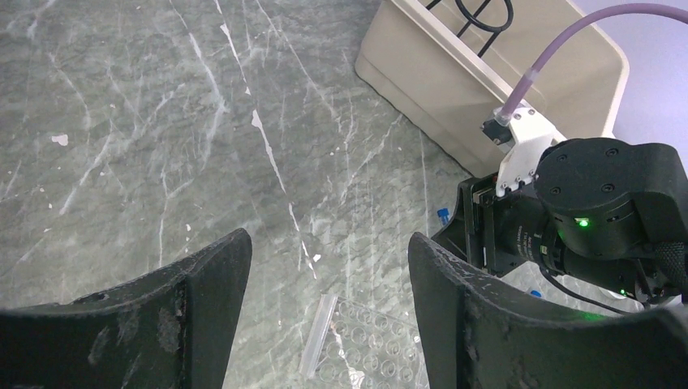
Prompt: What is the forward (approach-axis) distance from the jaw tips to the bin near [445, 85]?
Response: 9.7 inches

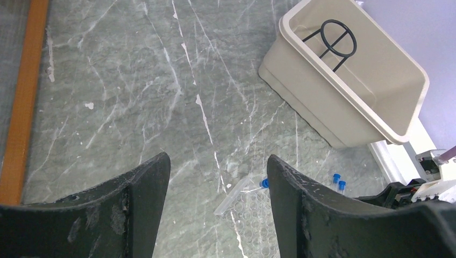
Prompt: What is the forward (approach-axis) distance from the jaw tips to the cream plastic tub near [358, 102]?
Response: 7.3 inches

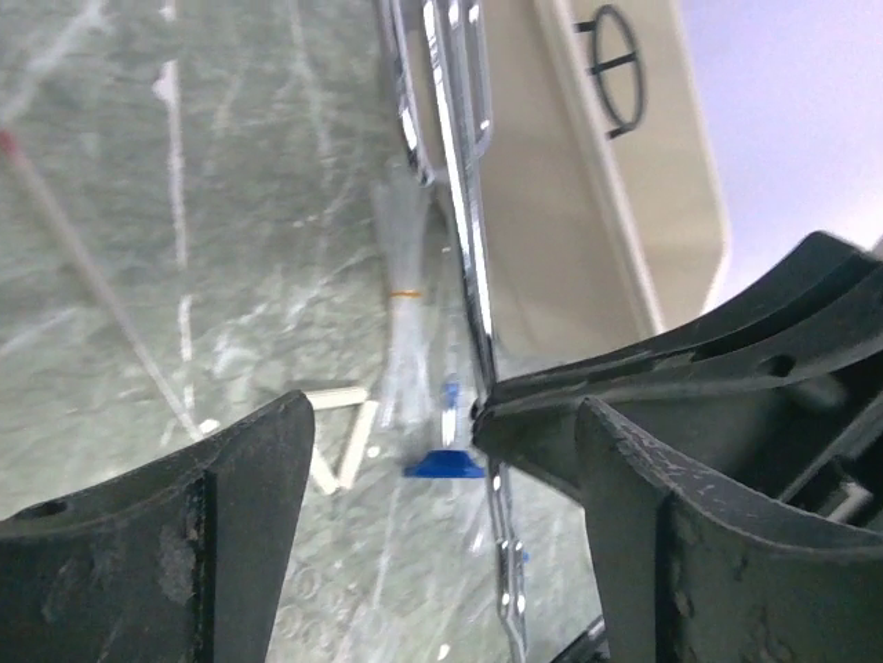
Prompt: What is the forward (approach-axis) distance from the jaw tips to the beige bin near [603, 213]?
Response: 7.5 inches

